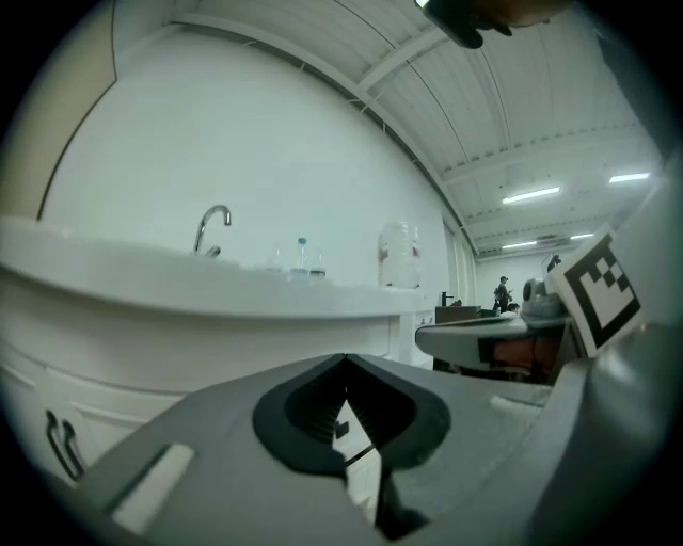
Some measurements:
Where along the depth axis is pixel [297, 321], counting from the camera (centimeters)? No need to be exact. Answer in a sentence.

Seen from the camera, pixel [297, 321] lies at a depth of 21 cm.

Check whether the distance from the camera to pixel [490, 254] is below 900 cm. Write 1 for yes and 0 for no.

1

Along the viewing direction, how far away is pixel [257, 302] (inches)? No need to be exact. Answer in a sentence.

Pixel [257, 302] sits 6 in from the camera.

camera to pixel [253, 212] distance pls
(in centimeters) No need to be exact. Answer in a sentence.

Pixel [253, 212] has a depth from the camera of 59 cm.

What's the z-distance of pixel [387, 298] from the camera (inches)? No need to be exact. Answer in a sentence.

From the viewpoint of this photo, pixel [387, 298] is 11 in away.

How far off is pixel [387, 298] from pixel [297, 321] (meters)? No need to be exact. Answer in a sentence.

Pixel [387, 298] lies at a distance from pixel [297, 321] of about 0.15 m.

